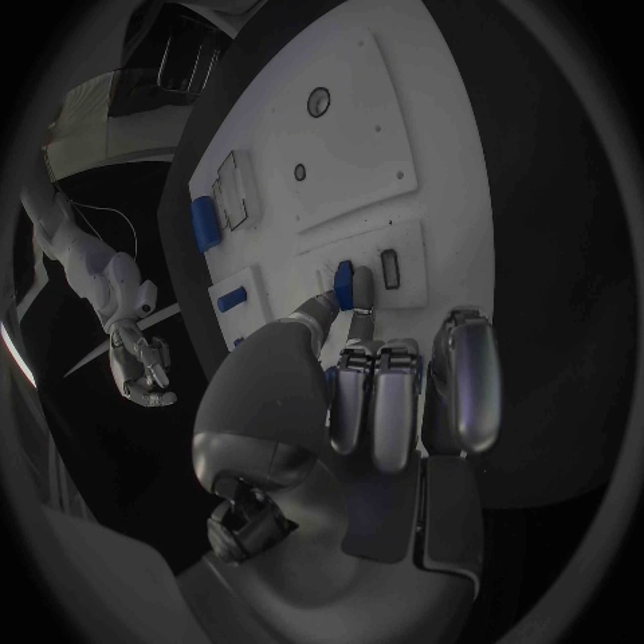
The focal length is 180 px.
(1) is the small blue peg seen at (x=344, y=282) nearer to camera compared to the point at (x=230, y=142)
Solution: yes
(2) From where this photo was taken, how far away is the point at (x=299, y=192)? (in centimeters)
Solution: 14.2 cm
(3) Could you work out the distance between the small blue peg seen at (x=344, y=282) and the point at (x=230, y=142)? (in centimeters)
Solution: 20.9 cm
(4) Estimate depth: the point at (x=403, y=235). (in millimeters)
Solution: 114 mm
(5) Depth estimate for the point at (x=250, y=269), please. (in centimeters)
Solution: 20.4 cm
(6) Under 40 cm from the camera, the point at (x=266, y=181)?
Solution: yes
